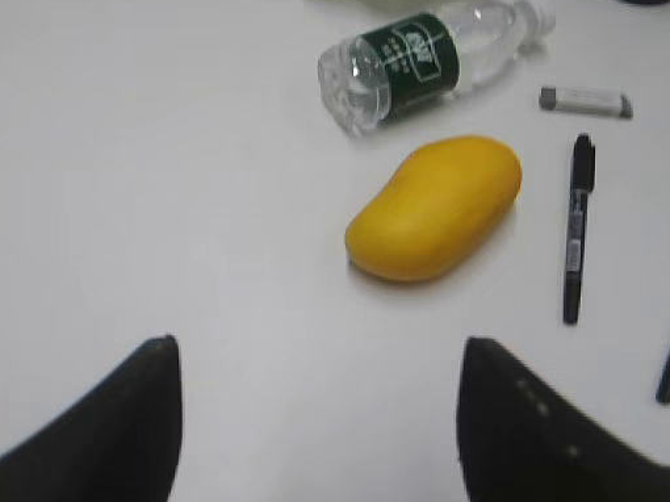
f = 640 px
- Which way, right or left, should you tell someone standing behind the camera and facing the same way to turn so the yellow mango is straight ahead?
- Right.
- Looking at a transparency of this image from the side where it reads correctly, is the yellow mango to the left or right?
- Right.
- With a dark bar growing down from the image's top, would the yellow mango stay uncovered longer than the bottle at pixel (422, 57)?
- Yes.
